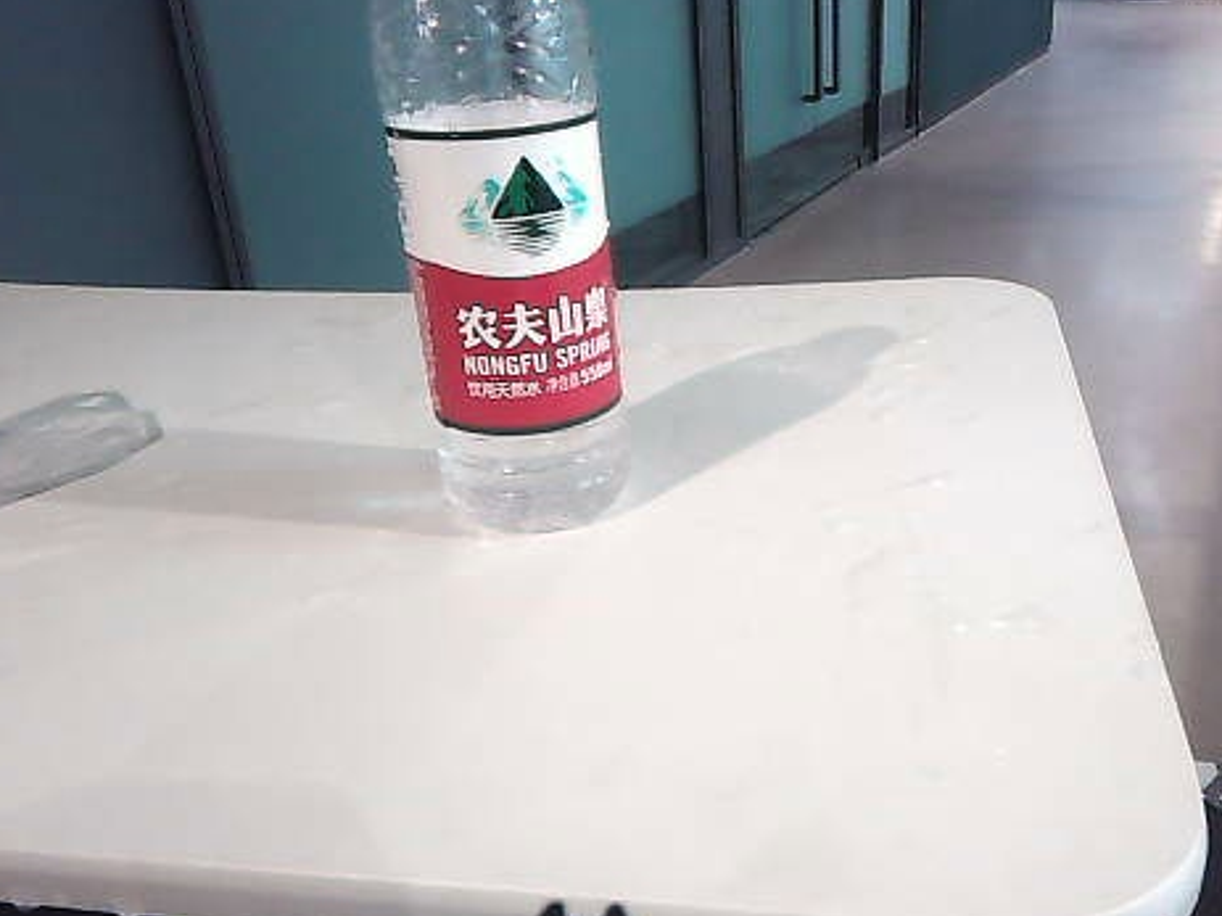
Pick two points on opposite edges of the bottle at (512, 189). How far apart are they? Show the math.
Real size ≈ 5.9 cm
Edge pixels: (400, 204), (599, 178)
Size in the image = √((599 - 400)² + (204 - 178)²) = 201 px
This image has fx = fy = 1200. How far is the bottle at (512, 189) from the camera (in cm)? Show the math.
Distance from the camera = focal length × real size / size in the image = 1200 × 5.9 / 201 = 35.2 cm
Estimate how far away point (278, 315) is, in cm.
64.5
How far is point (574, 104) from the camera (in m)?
0.346
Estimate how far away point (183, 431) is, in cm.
49.5
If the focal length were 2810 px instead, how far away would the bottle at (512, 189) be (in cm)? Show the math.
Distance from the camera = focal length × real size / size in the image = 2810 × 5.9 / 201 = 82.5 cm
